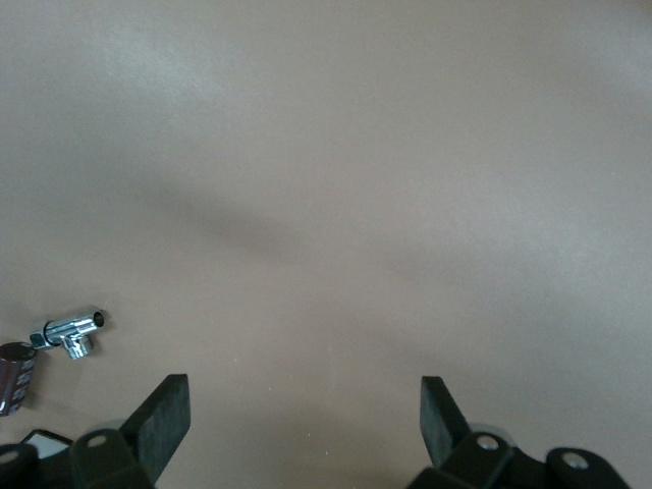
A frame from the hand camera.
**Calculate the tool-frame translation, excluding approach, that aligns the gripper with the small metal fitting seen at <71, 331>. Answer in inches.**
left by 9 in, then down by 1 in

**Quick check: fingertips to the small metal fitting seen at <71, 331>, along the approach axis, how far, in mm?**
179 mm

